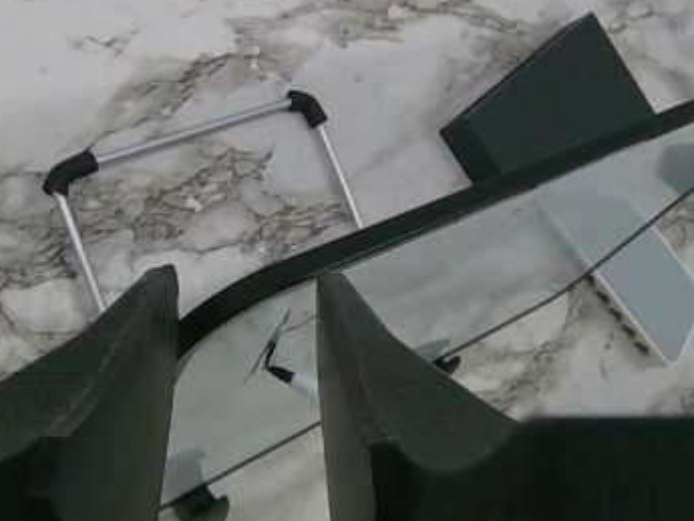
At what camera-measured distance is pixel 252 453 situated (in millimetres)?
338

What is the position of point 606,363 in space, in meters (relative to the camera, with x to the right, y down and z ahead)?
(0.161, 0.063, 0.513)

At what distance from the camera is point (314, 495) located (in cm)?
38.4

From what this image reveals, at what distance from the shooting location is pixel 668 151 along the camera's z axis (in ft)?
0.843

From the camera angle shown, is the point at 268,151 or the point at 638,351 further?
the point at 638,351

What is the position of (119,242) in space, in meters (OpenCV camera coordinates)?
(-0.103, -0.008, 0.350)

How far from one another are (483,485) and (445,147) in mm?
437

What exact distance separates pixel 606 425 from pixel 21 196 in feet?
1.088

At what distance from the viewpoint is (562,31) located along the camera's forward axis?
526 millimetres

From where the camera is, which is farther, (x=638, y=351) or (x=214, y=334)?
(x=638, y=351)

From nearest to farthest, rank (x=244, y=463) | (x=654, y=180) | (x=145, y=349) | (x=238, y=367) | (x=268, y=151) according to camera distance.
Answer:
(x=145, y=349) → (x=238, y=367) → (x=654, y=180) → (x=244, y=463) → (x=268, y=151)

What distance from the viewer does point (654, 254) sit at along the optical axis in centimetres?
52.7

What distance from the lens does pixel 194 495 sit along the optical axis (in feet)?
1.101

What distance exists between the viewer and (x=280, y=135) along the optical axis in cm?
40.8

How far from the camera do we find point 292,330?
18.6 cm

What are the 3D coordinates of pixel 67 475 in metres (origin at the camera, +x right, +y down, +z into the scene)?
(-0.027, 0.021, 0.077)

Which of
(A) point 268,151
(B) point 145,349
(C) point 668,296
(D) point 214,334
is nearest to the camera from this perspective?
(B) point 145,349

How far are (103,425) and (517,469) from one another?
0.205 ft

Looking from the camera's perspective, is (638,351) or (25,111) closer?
(25,111)

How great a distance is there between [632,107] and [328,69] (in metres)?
0.227

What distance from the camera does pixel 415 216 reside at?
0.174 m

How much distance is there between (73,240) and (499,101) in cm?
26.3

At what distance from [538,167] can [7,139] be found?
237 mm
